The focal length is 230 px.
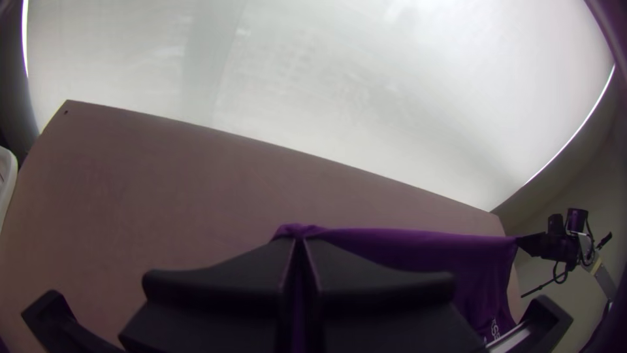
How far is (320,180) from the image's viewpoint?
298 millimetres

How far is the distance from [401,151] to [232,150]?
1.268 feet

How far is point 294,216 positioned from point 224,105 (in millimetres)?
246

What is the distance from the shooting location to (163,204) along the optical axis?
191 mm

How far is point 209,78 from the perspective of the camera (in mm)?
326

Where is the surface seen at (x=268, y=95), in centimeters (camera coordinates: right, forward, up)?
(-4.9, 36.3, 14.6)

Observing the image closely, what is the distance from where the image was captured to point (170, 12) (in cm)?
22.2

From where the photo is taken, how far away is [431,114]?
39.9 centimetres

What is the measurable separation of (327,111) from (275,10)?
0.204m

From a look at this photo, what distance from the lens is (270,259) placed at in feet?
0.218

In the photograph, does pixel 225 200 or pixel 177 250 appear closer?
pixel 177 250

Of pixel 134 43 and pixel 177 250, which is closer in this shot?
pixel 177 250

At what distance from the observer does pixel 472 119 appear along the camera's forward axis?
15.81 inches

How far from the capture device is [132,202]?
177mm

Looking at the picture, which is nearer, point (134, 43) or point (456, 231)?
point (134, 43)

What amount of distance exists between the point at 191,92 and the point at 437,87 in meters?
0.454

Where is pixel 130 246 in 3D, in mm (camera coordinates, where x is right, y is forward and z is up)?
(-148, 154, -59)

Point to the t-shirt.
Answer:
(417, 252)
